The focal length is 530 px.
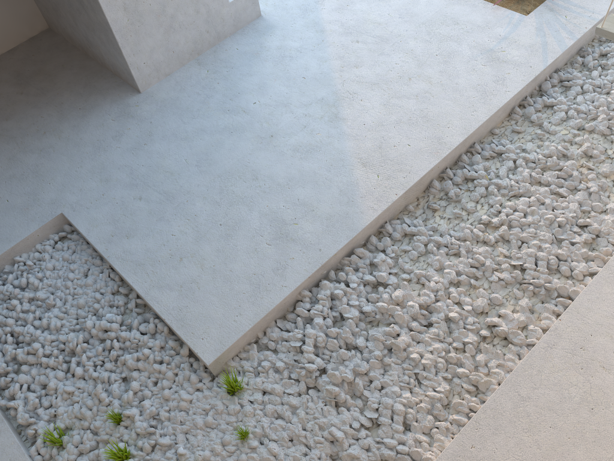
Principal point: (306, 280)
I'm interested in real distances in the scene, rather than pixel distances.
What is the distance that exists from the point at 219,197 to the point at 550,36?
199cm

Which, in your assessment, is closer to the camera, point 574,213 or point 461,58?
point 574,213

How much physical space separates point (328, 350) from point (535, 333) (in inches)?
31.5

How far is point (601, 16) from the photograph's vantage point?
9.51 feet

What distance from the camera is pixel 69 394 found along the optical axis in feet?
7.02

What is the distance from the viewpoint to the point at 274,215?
7.92ft

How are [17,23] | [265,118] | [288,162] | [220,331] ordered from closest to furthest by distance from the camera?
1. [220,331]
2. [288,162]
3. [265,118]
4. [17,23]

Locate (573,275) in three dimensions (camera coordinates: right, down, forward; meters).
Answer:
(1.09, -0.02, 2.16)

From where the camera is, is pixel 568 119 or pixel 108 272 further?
pixel 568 119

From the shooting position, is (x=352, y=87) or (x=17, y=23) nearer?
(x=352, y=87)

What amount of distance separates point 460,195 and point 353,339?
912 millimetres

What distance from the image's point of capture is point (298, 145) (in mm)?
2644

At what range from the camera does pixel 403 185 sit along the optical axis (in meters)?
2.41

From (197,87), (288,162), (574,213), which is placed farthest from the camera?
(197,87)

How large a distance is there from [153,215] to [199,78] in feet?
3.34

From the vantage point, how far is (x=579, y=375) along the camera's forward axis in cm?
190

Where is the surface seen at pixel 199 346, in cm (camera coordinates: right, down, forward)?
(-43, 26, 209)

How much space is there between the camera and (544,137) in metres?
2.62

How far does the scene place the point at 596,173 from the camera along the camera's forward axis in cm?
245

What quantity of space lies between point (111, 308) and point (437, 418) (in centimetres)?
147

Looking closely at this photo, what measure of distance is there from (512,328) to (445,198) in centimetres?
72

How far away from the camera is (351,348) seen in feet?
6.97

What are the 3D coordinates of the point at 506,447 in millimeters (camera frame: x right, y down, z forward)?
(679, 566, 1796)
